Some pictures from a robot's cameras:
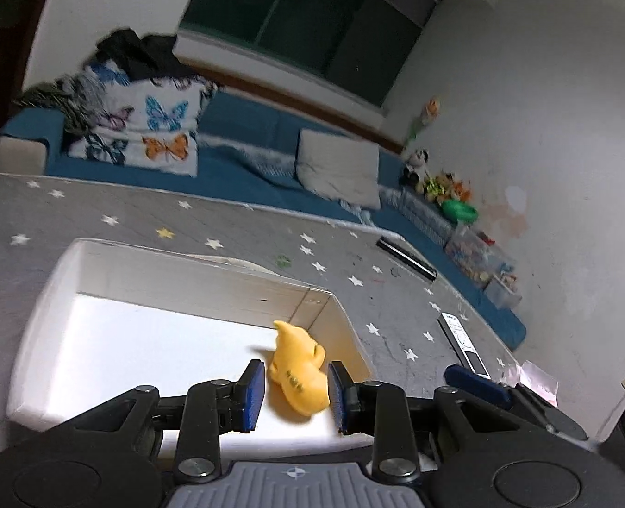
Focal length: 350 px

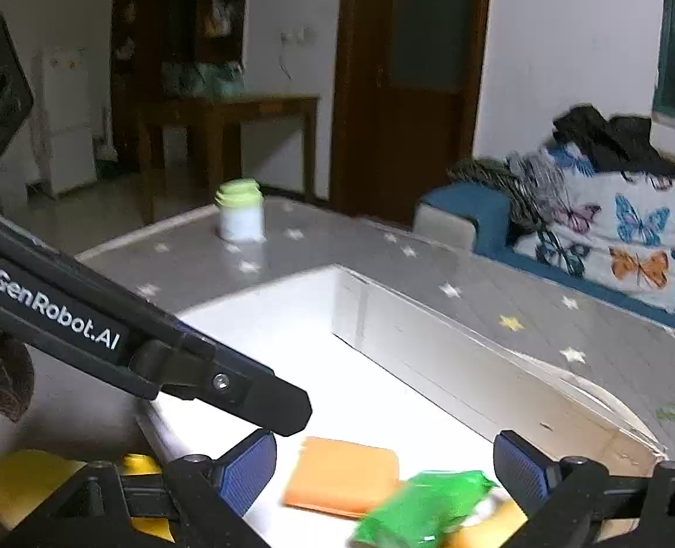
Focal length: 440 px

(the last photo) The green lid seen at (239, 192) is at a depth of 574 mm.
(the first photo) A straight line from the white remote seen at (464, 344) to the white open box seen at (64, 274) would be 585 mm long.
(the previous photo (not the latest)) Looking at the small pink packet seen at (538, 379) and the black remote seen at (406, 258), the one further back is the black remote.
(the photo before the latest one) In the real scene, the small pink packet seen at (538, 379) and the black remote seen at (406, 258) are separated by 409 mm, point to point.
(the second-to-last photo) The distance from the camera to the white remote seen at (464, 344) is 548 mm.
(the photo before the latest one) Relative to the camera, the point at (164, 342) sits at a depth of 298 mm.
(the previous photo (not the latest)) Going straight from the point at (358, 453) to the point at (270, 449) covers 81 mm.
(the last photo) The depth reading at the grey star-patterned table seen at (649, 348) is 378 mm.
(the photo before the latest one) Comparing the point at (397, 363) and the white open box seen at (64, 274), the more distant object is the point at (397, 363).
